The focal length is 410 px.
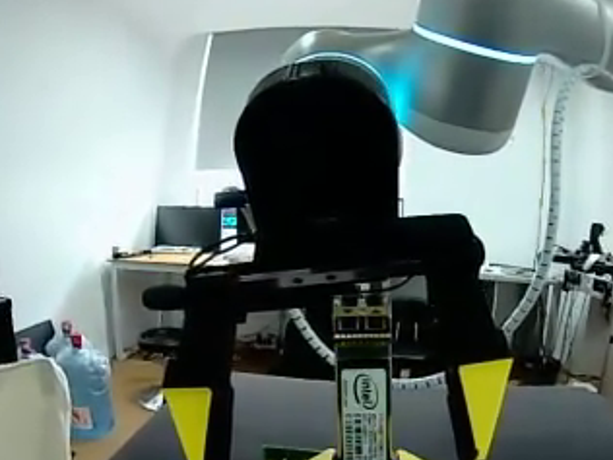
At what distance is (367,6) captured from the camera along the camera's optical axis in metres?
2.677

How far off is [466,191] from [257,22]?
2118mm

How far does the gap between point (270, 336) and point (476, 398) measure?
3.050m

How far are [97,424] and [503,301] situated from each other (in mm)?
2558

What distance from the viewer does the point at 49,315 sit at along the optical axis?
205.2 cm

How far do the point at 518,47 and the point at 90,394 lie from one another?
6.535 ft

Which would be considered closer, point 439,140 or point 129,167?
point 439,140

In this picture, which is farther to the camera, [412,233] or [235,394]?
[235,394]

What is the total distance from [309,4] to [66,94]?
1757 millimetres

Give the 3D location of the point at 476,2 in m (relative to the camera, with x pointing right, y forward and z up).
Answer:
(0.105, 0.229, 0.159)

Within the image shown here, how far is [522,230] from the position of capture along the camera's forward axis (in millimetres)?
2748

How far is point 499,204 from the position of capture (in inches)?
109.76

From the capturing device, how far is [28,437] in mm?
777

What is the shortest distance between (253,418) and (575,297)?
2.380 metres

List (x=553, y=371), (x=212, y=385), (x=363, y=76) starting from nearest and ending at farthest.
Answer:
(x=212, y=385) < (x=363, y=76) < (x=553, y=371)

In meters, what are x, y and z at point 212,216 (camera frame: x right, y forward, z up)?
(-0.745, 3.187, 0.121)

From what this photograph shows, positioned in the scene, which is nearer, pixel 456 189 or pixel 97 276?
pixel 97 276

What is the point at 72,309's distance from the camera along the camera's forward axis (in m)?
2.267

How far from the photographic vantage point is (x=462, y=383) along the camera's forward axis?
12.2 centimetres

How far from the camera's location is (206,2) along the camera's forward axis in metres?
2.645

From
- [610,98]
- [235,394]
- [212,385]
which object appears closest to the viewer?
[212,385]

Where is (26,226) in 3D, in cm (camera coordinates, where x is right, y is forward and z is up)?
(-156.8, 189.3, 9.7)

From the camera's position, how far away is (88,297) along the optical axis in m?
2.430
